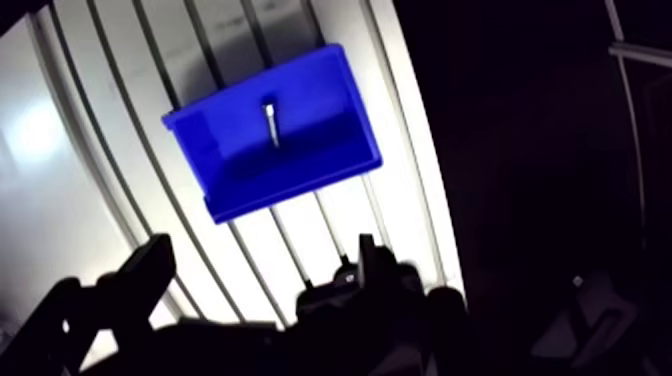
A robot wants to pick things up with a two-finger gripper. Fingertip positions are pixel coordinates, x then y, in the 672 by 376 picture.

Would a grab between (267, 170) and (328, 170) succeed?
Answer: No

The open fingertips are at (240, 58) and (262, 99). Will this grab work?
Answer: Yes

